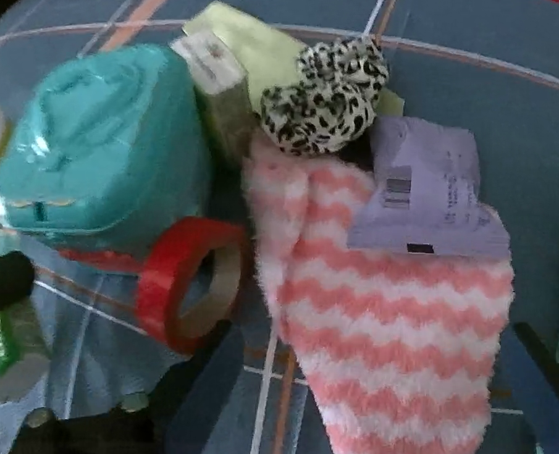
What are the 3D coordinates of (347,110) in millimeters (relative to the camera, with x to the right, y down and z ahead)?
(29, -52, 163)

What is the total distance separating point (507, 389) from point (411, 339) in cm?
6.0

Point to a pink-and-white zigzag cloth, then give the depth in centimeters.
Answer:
[394, 323], 13.1 centimeters

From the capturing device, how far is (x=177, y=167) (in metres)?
0.139

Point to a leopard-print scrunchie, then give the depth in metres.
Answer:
(326, 100), 0.164 metres

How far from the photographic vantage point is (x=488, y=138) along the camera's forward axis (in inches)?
7.33

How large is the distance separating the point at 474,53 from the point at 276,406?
248mm

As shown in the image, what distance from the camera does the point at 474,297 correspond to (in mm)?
127

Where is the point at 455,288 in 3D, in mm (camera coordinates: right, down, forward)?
(65, 24, 131)

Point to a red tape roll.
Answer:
(190, 286)

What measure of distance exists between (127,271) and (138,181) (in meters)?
0.071

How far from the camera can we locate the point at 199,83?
15.1 centimetres

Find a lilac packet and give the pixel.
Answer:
[425,193]

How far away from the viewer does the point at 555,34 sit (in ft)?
0.729

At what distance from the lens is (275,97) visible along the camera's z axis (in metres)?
0.167

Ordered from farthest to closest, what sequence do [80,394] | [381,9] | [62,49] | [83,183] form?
[62,49] > [381,9] > [80,394] > [83,183]

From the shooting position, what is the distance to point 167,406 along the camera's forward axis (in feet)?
0.247

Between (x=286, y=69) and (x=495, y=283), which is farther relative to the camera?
(x=286, y=69)

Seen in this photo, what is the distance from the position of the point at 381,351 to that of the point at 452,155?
3.50 inches

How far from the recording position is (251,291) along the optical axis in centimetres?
17.2

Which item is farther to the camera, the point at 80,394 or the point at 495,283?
the point at 80,394
